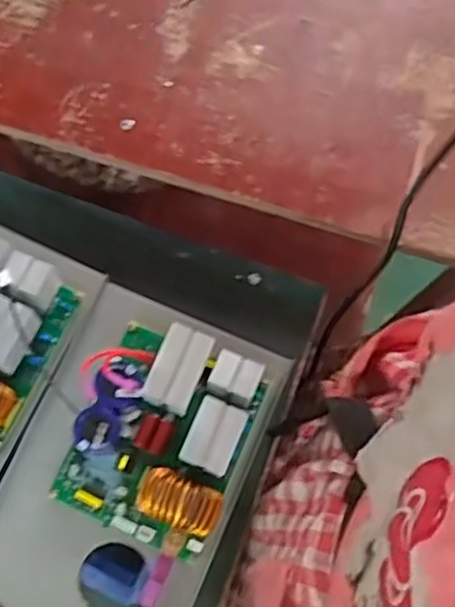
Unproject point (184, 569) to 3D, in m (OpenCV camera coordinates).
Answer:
(-0.032, 0.194, 0.492)

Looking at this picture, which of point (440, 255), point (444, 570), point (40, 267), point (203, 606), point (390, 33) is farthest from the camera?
point (390, 33)

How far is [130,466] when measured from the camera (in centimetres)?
50.8

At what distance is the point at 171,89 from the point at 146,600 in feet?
1.463

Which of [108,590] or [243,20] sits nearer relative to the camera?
[108,590]

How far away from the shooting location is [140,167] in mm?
623

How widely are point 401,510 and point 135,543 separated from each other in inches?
10.92

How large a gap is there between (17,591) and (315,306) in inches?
14.39

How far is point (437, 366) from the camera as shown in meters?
0.324

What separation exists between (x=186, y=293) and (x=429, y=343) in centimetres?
34.1

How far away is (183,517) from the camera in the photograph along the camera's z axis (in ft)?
1.517

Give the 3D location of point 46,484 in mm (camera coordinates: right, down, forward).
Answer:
(-146, 146, 535)

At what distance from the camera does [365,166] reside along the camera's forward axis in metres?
0.637

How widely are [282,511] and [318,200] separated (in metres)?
0.281

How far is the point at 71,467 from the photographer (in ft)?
1.660

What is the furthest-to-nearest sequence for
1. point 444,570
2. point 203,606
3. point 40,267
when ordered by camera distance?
point 203,606
point 40,267
point 444,570

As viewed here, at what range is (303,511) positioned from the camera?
1.490ft

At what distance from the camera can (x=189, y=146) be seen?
2.061ft

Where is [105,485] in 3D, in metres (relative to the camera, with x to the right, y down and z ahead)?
(-0.093, 0.138, 0.507)

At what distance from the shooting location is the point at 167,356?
18.78 inches

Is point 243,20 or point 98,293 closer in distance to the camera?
point 98,293

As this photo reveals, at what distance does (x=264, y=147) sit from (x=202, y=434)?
0.291m

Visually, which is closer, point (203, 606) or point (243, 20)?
point (203, 606)
